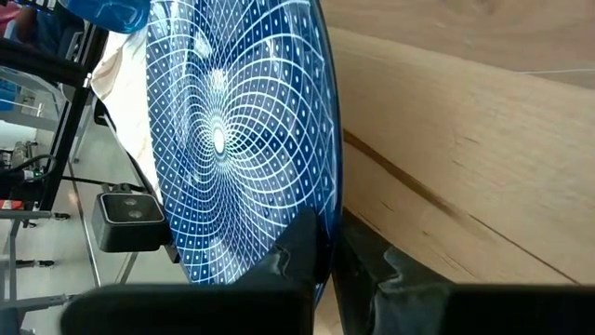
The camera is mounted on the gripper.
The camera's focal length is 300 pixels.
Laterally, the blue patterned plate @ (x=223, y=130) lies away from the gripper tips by 5 cm to the left.
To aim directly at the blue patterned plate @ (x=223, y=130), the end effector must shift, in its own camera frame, up.
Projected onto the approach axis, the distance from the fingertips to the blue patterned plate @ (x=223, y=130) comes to 8 cm.
